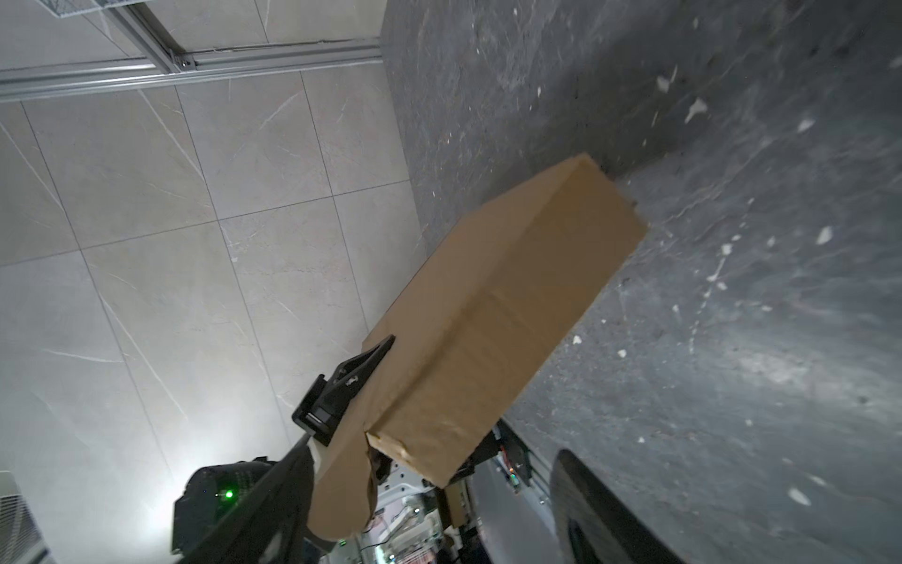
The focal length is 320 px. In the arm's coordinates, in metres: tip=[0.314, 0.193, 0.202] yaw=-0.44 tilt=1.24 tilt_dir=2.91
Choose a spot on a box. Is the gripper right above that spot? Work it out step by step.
Box: pixel (513, 302)
Where the gripper would land: (814, 307)
Gap right in the image ≈ -0.053 m
Gap up in the image ≈ -0.003 m
Image right, in the arm's axes = (cos(yaw), sin(yaw)) = (cos(-0.44), sin(-0.44)) = (0.905, -0.426)
Image up, in the arm's axes = (-sin(yaw), cos(yaw)) = (0.426, 0.905)
Move = gap right × image right + gap up × image up = -0.053 × (0.905, -0.426) + (-0.003) × (0.426, 0.905) = (-0.049, 0.020) m
New position = tip + move = (0.314, 0.193) + (-0.049, 0.020) = (0.265, 0.213) m
Distance to move = √((-0.049)² + 0.020²) = 0.053 m
Lined up (within 0.02 m)? 0.053 ≥ 0.02, so no
